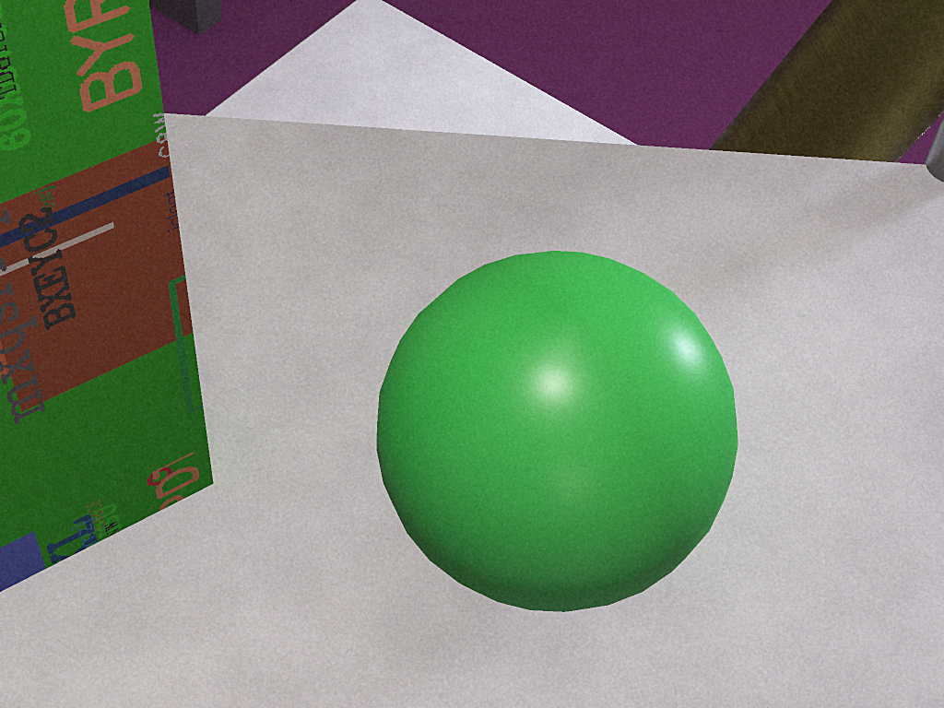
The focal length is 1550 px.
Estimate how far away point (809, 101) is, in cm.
51.4
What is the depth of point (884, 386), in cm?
37.2
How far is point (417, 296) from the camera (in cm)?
38.0
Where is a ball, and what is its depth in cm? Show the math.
Location: (557, 430)
Edge pixels: (394, 354), (719, 507)
Apparent size = sqrt((719 - 394)**2 + (507 - 354)**2) = 359 px
True size ~ 6.9 cm
Distance from the camera = focal length * true size / apparent size = 1550 * 6.9 / 359 = 29.8 cm
